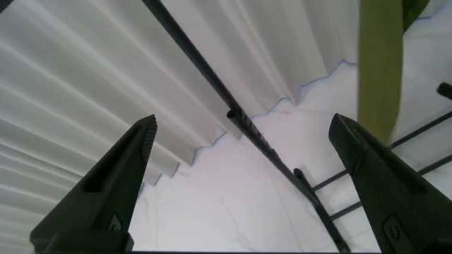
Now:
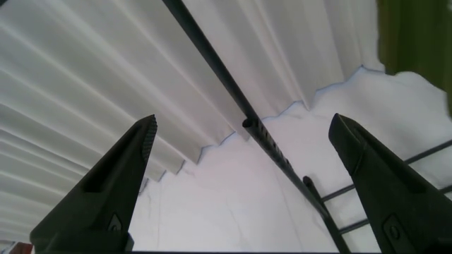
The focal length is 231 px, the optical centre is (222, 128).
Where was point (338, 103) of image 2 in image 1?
[325, 97]
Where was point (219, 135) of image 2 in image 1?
[211, 136]
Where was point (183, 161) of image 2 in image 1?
[178, 163]
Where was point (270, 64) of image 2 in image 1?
[256, 63]
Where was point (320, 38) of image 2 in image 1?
[302, 36]
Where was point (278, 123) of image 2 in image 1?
[268, 120]
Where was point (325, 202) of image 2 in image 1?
[316, 192]
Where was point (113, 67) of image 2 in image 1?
[103, 74]
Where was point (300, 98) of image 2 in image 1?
[287, 94]
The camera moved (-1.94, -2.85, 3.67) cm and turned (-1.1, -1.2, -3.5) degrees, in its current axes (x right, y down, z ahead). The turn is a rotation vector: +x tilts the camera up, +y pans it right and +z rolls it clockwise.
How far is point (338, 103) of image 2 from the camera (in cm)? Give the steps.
Match in image 1: (325, 97)
Lens distortion: small
Without the rotation = (325, 97) rotated by (1.1, 1.2, 3.5) degrees = (333, 99)
Shift in x = 333 - 338 = -5 px, too small to triangulate
Estimated depth: about 121.7 cm
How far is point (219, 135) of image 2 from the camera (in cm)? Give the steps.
Match in image 1: (211, 136)
Lens distortion: small
Without the rotation = (211, 136) rotated by (1.1, 1.2, 3.5) degrees = (216, 131)
Shift in y = 131 - 135 = -4 px, too small to triangulate
Estimated depth: about 145.9 cm
